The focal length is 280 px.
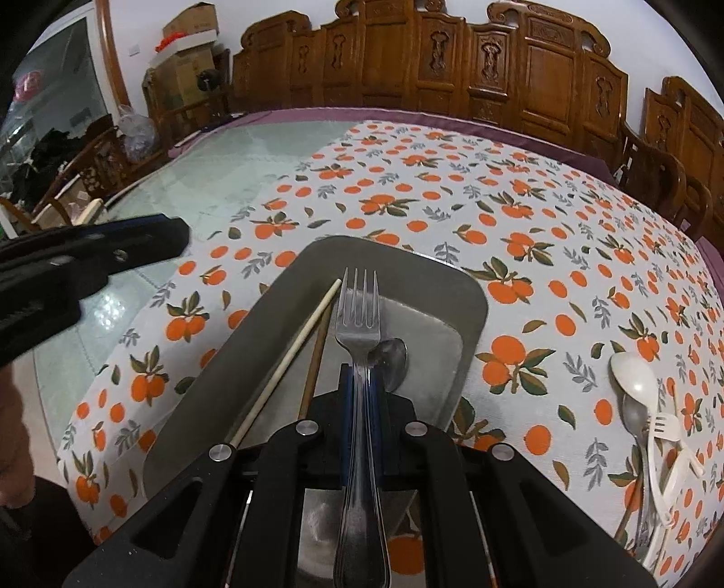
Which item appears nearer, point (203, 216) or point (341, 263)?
point (341, 263)

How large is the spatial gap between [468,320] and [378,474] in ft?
0.412

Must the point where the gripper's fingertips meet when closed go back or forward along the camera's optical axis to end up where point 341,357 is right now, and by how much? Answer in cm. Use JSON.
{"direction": "forward", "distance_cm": 5.9}

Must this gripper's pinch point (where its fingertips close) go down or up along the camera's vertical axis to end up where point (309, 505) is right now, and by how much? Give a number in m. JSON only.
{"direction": "down", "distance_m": 0.080}

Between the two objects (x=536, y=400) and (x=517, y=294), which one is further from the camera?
(x=517, y=294)

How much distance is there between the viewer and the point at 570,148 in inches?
28.37

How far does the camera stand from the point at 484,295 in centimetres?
14.5

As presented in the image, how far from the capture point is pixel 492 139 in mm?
726

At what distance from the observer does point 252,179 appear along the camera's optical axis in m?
0.393

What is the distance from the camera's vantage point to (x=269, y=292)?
0.534 feet

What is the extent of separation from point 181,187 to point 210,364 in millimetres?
492

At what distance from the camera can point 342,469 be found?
0.225 feet

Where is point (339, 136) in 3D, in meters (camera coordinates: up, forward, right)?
(0.330, 0.473, -0.041)

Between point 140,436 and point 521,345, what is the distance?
12.22 inches

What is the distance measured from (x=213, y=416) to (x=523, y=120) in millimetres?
1240

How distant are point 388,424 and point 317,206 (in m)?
0.280

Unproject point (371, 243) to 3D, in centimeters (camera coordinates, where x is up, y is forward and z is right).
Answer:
(4.1, 18.1, 0.7)

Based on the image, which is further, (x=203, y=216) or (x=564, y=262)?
(x=203, y=216)

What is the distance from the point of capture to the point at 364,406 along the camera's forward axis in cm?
10.9

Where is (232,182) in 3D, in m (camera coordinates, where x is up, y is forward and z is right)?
(0.209, 0.404, -0.216)

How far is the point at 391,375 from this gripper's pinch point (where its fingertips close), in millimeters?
33

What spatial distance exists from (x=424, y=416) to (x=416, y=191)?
0.262 meters

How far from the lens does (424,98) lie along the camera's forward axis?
914mm

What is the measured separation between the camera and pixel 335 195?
1.060 ft

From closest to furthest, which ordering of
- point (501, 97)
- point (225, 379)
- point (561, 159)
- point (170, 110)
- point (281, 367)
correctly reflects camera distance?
point (225, 379) < point (281, 367) < point (561, 159) < point (501, 97) < point (170, 110)

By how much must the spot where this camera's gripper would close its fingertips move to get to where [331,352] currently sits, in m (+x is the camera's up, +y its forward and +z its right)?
(0.004, 0.062, -0.021)

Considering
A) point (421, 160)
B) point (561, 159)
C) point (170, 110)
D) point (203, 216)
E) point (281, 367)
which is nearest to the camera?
point (281, 367)
